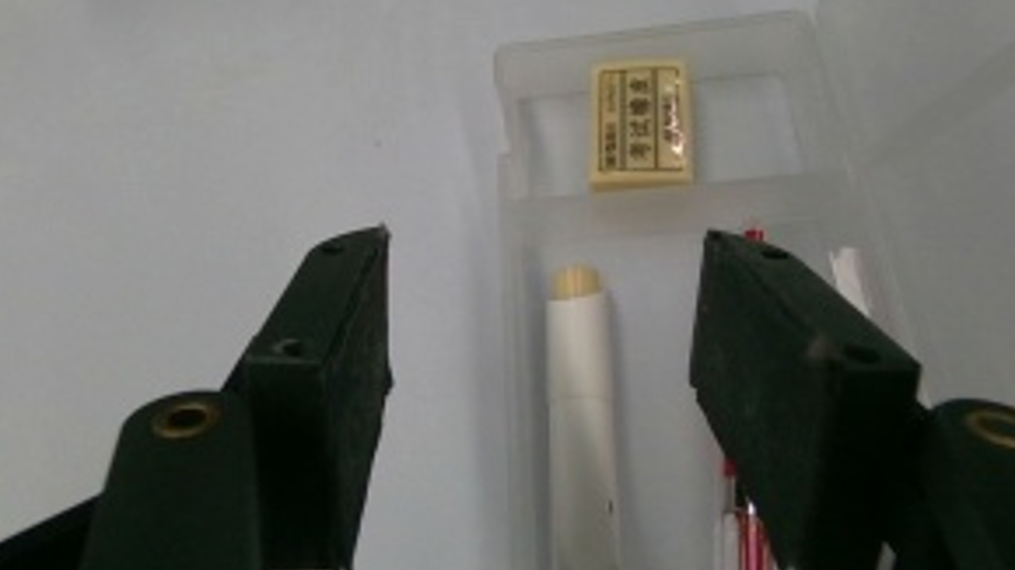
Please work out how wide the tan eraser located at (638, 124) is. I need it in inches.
about 0.8 inches
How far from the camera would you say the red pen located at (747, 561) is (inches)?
about 5.2 inches
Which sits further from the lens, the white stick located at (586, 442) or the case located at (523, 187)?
the case
